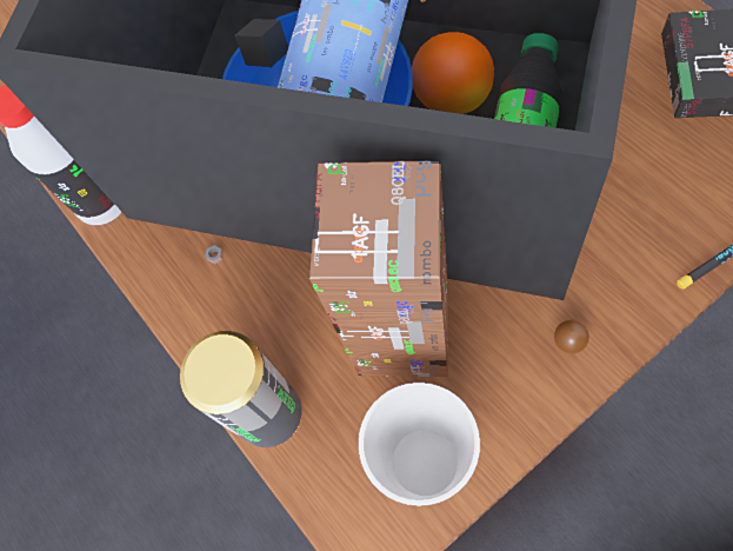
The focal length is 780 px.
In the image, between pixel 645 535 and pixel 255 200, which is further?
pixel 645 535

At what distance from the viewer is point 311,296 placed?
637 millimetres

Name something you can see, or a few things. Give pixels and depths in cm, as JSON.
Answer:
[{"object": "bottle", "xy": [50, 160], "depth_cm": 58.7}, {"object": "pencil", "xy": [725, 254], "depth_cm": 60.2}, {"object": "cube", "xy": [262, 42], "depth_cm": 55.1}, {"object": "box", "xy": [384, 264], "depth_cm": 41.2}]

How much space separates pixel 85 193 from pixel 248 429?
0.838 ft

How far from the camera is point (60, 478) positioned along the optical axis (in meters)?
1.348

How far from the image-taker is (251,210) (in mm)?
596

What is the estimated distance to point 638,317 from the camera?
59.9cm

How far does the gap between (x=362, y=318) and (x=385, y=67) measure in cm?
16.5

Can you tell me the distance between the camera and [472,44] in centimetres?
62.9

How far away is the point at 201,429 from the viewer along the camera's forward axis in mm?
1351

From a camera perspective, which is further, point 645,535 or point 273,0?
point 645,535

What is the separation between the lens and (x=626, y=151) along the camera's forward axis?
0.653m

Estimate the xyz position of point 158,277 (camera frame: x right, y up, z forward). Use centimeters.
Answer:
(-17.7, -0.1, 66.0)

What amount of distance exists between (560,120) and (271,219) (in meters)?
0.265

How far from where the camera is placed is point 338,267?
41.5 cm

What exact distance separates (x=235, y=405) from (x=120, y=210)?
0.272 metres

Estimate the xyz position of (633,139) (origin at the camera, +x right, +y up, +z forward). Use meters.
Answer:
(0.226, 0.115, 0.656)
